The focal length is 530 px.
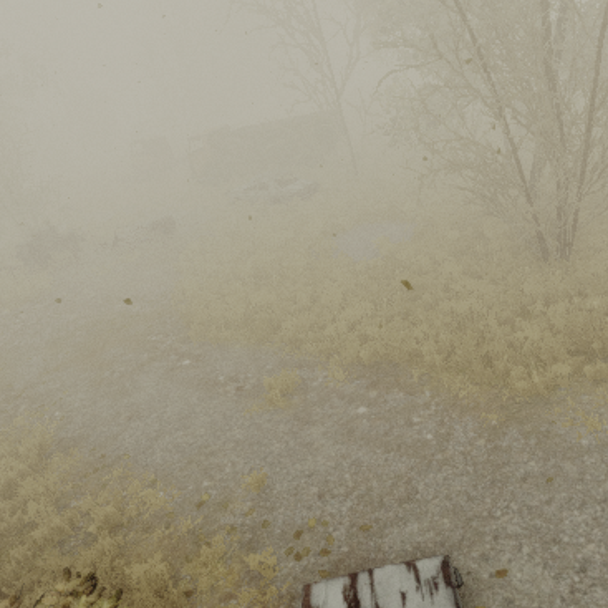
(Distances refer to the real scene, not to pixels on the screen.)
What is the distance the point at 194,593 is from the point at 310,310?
719cm

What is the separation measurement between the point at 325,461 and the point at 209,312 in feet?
22.1

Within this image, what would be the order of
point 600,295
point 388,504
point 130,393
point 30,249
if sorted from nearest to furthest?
point 388,504, point 600,295, point 130,393, point 30,249

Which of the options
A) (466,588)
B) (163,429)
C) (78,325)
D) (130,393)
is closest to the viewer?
(466,588)

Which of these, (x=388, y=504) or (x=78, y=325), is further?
(x=78, y=325)

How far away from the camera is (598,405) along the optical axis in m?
7.49

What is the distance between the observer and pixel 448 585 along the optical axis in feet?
17.1

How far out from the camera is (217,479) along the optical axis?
8.84 meters

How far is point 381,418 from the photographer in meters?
8.98

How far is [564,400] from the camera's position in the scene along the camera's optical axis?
26.0ft

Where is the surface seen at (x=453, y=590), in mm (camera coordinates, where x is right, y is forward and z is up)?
(1476, 5154, -2793)

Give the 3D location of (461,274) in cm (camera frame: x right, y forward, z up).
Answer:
(379, 1229, 72)

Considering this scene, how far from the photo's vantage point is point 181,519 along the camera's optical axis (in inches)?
326

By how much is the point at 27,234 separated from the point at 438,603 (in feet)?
81.7

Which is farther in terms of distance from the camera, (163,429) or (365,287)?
(365,287)

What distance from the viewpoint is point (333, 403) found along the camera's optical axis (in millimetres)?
9719

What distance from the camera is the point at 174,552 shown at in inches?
307

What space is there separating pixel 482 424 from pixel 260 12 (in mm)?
18176

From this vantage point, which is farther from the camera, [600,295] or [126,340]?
[126,340]

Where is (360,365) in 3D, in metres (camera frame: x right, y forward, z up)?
(1.17, 10.56, -1.21)

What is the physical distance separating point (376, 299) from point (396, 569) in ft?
24.1
